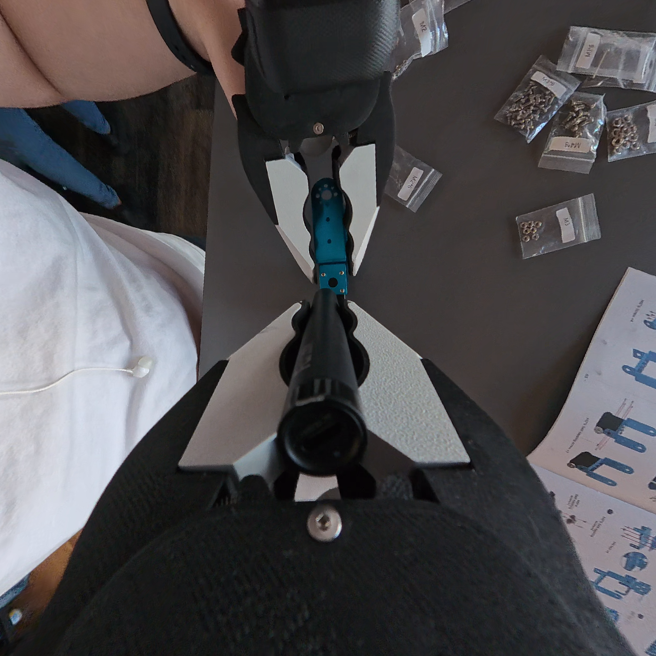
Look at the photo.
Depth check: which is nearer the camera, the black electric screwdriver seen at <326, 385> or the point at <383, 140>? -> Going with the black electric screwdriver seen at <326, 385>.
Let me check the distance from the black electric screwdriver seen at <326, 385> to the point at <59, 631>. (in mm) Roughly is fine. -> Around 55 mm.
Give me the range from the camera to the point at <76, 50>. (in mm) Roughly is fine. -> 215 mm from the camera.
